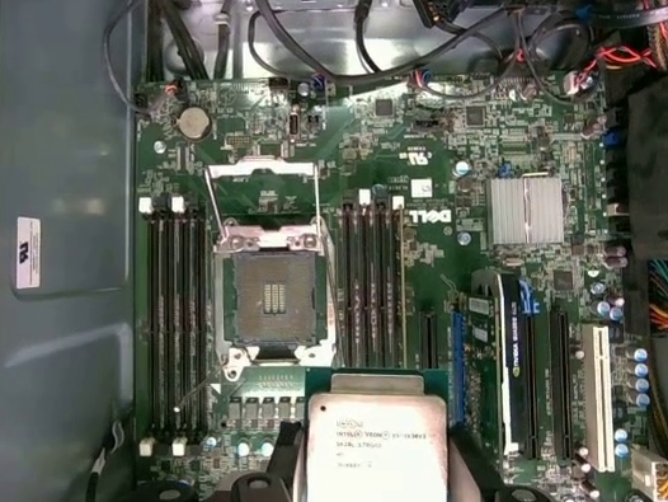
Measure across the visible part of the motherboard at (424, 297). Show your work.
Real size ≈ 30.4 cm
Endpoints: (137, 299), (621, 296)
Size in pixels = √((621 - 137)² + (299 - 296)²) = 484 px
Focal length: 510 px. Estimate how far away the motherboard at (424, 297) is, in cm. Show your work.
Depth = focal length × real size / size in pixels = 510 × 30.4 / 484 = 32.0 cm
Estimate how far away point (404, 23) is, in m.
0.341
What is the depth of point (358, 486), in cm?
14.5
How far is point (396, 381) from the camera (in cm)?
15.8
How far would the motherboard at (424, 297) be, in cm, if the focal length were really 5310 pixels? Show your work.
Depth = focal length × real size / size in pixels = 5310 × 30.4 / 484 = 333.5 cm
